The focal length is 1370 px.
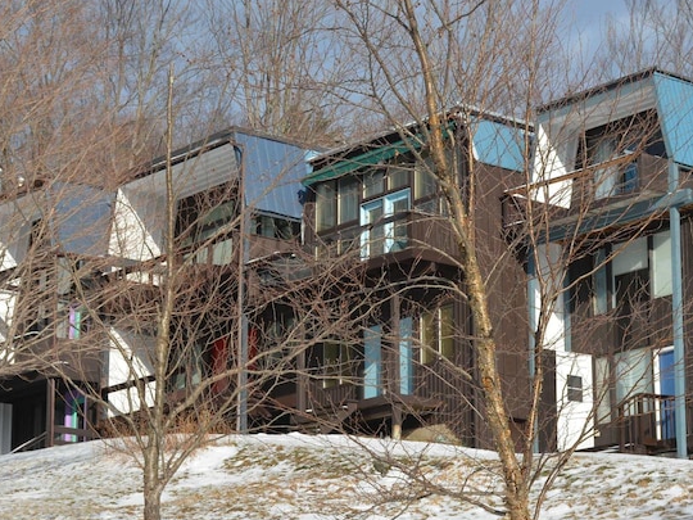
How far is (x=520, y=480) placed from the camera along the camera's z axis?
10.1m

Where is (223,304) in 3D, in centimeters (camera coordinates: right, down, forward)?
(-275, 101, 3077)

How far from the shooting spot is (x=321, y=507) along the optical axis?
19954 millimetres

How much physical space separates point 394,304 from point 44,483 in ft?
25.0

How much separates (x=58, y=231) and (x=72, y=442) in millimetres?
10468

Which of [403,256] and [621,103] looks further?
[403,256]

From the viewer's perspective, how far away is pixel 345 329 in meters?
23.9

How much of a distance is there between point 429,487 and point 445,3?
3742mm

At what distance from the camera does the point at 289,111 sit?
131ft

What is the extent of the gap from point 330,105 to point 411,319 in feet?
56.8

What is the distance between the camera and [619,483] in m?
20.9

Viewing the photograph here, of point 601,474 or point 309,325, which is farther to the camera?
point 309,325

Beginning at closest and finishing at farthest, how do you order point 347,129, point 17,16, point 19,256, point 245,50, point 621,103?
point 347,129 < point 621,103 < point 17,16 < point 19,256 < point 245,50

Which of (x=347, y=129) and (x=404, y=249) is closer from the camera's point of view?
(x=347, y=129)

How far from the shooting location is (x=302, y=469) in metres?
24.7

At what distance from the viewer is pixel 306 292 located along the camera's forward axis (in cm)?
2790

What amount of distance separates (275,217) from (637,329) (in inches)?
419

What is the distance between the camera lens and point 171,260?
1786 cm

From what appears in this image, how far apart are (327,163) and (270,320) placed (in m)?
19.0

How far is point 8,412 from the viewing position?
124ft

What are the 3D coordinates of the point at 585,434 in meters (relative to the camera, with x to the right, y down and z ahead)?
(1.75, 1.28, 10.02)

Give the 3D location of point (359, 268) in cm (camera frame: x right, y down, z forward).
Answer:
(26, 17, 2646)

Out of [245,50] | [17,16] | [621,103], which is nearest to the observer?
[621,103]
